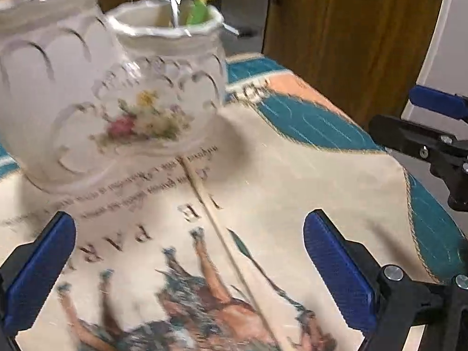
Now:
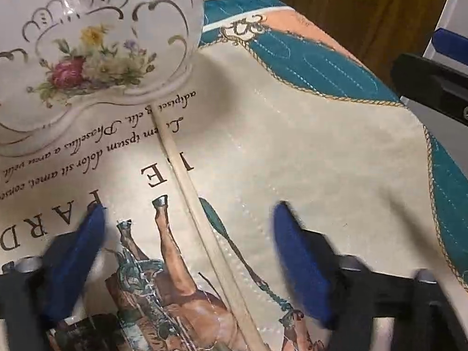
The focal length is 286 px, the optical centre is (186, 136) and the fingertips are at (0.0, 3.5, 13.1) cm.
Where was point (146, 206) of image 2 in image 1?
[185, 236]
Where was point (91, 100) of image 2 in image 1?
[133, 150]
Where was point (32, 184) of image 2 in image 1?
[83, 218]
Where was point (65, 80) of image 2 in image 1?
[118, 132]
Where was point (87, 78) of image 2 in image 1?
[135, 132]
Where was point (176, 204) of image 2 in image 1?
[209, 234]
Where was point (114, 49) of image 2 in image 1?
[161, 110]
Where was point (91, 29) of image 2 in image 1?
[145, 93]
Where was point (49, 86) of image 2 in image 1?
[105, 136]
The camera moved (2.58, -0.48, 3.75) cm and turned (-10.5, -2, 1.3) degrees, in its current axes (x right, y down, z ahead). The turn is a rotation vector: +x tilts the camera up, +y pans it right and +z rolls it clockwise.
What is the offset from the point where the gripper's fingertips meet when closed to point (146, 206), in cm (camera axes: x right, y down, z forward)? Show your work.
In image 1: (185, 236)
Lens distortion: small
With the camera's turn undone = (185, 236) rotated by (10.5, 2, -1.3) degrees = (196, 180)
Shift in x = 196 - 146 = 50 px
Pixels from centre = 196 - 186 = 10 px
Depth = (focal length * move right - pixels from centre * move ahead) / shift = (286 * 2.58 - 10 * 3.75) / 50 = (737.88 - 37.5) / 50 = 700.38 / 50 = 14.0 cm
Right of the camera = (x - centre x) * depth / focal length = (146 - 186) * 14.0 / 286 = -2.0 cm
Down from the camera = (y - centre y) * depth / focal length = (206 - 136) * 14.0 / 286 = 3.4 cm
From the fingertips = (right, down, depth) - fingertips = (-2.0, 3.4, 14.0) - (0.0, 3.5, 13.1) = (-2.0, -0.1, 0.9) cm
Would closing now pinch that exact spot? maybe
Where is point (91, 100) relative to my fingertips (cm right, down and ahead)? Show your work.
In image 1: (133, 150)
Lens distortion: small
With the camera's turn undone = (133, 150) rotated by (10.5, 2, -1.3) degrees = (143, 99)
Shift in x = 143 - 91 = 52 px
Pixels from centre = 143 - 186 = -43 px
Depth = (focal length * move right - pixels from centre * move ahead) / shift = (286 * 2.58 - (-43) * 3.75) / 52 = (737.88 - (-161.25)) / 52 = 899.13 / 52 = 17.3 cm
Right of the camera ~ -6.0 cm
Down from the camera ~ -2.3 cm
From the fingertips = (right, down, depth) - fingertips = (-6.0, -2.3, 17.3) - (0.0, 3.5, 13.1) = (-6.0, -5.8, 4.2) cm
Would closing now pinch that exact spot? no
